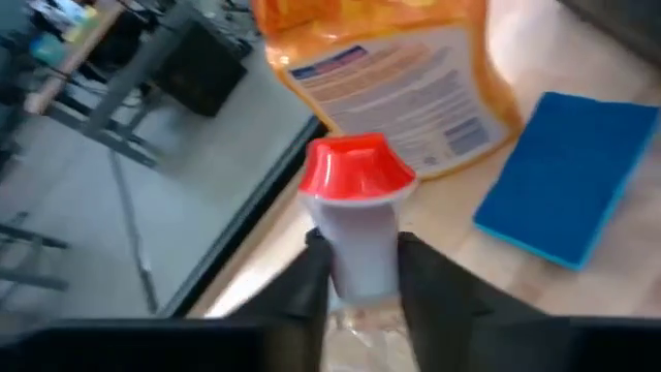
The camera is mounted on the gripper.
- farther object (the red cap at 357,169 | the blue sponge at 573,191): blue sponge
